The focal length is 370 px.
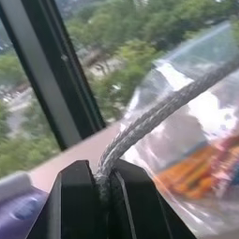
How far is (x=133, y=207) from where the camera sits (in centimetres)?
7.1

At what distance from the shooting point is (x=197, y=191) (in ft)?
1.050

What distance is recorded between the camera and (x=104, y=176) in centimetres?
8.8

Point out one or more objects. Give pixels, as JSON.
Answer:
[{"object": "white cord", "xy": [173, 102]}]

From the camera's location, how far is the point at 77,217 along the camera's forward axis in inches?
2.71
